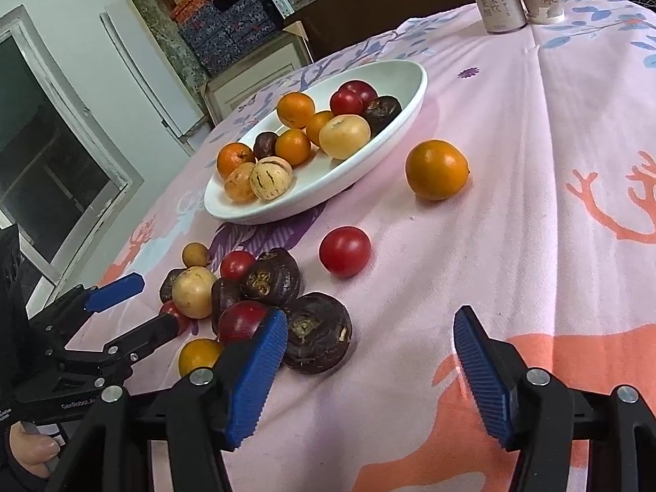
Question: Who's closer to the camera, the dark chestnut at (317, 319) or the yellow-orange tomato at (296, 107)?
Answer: The dark chestnut.

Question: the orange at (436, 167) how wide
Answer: 3.7cm.

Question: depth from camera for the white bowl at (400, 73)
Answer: 31.8cm.

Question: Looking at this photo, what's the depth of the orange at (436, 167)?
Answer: 18.6cm.

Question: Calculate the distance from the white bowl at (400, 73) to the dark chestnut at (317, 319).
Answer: 27.0cm.

